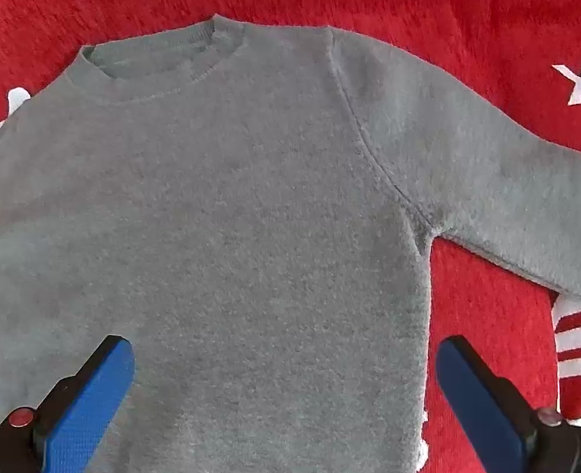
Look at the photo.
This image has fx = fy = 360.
which farther point (236, 459) vs point (506, 202) ... Point (506, 202).
real distance point (236, 459) to point (68, 235) ... 21.2 centimeters.
point (68, 235)/point (498, 75) farther from lens ... Point (498, 75).
